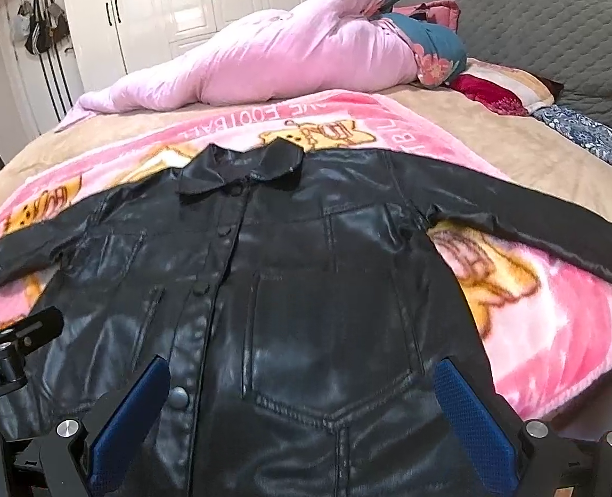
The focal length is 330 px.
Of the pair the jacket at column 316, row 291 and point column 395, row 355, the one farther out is the jacket at column 316, row 291.
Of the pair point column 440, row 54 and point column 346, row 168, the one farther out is point column 440, row 54.
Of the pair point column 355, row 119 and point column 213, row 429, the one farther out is point column 355, row 119.
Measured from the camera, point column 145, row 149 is 25.9 inches away.
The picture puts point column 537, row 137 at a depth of 26.0 inches.
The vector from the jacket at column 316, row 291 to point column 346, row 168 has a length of 9.4 inches.
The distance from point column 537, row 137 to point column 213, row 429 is 36.1 inches.
